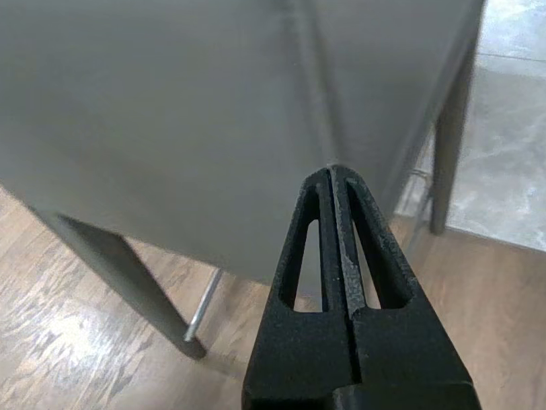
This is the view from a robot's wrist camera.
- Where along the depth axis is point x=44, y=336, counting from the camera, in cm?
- 100.2 centimeters.
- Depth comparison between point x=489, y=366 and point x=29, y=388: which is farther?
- Point x=29, y=388.
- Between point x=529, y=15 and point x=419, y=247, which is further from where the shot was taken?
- Point x=529, y=15.
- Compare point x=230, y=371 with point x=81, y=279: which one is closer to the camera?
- Point x=230, y=371.
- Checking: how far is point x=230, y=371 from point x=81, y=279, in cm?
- 44.7 centimeters.
